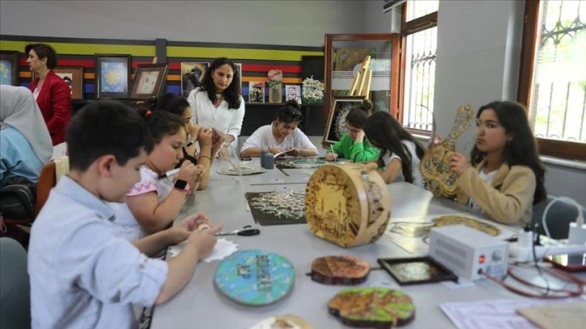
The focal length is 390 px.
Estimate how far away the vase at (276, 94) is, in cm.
520.7
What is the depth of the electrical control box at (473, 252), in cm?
97.3
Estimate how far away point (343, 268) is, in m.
0.986
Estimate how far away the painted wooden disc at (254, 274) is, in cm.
94.4
